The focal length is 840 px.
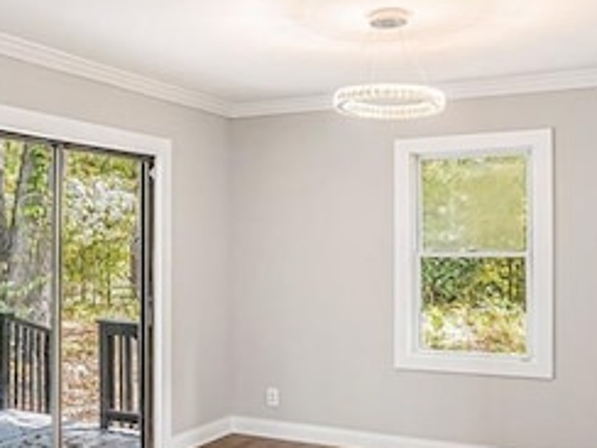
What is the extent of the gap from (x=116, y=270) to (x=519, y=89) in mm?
2765

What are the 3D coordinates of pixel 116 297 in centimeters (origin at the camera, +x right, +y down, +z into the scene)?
(-116, 47, 521)

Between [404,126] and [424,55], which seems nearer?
[424,55]

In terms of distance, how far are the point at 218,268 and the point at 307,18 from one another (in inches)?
103

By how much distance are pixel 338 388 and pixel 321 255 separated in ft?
3.07

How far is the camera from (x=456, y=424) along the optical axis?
5637mm

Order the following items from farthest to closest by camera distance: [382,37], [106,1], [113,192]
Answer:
[113,192] > [382,37] > [106,1]

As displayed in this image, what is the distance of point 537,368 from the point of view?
545 cm

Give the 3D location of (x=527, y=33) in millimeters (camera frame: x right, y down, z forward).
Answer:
(1106, -938, 4393)

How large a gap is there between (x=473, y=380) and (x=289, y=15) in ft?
9.38

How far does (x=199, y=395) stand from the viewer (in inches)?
231

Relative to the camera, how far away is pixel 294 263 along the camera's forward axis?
20.0ft

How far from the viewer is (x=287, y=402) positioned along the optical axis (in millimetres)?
6123

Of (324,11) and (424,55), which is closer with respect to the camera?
(324,11)

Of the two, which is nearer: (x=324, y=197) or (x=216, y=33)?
(x=216, y=33)

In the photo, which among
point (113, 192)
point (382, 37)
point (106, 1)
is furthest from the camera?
point (113, 192)

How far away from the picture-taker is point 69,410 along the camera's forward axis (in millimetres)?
4719

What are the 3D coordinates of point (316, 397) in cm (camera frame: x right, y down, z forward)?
(11, 124, 603)

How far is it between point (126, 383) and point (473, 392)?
2246mm

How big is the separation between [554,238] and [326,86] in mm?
1709

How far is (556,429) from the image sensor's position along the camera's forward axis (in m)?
5.40

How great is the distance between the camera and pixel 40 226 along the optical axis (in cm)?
452

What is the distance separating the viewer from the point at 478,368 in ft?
18.4
